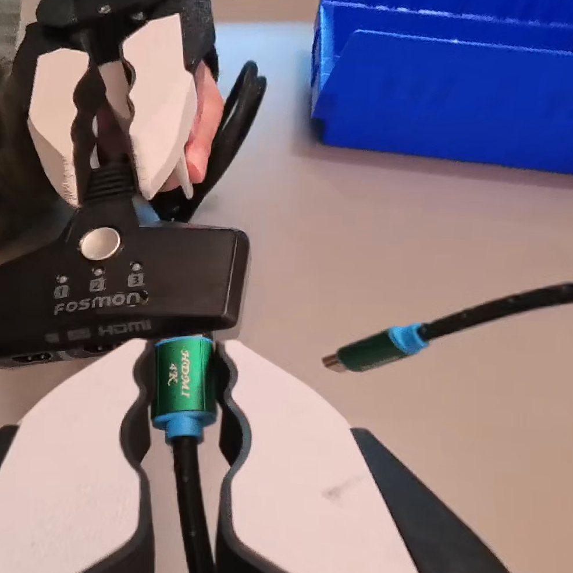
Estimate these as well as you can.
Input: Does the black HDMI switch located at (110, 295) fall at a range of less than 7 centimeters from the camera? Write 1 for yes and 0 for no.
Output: 0
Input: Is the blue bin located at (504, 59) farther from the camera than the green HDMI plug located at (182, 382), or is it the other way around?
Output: blue bin
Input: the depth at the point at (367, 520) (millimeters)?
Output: 74
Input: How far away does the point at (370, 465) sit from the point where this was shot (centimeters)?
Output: 8.6
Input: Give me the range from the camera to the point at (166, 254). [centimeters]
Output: 14.9
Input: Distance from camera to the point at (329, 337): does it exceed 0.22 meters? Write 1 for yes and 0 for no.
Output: 1
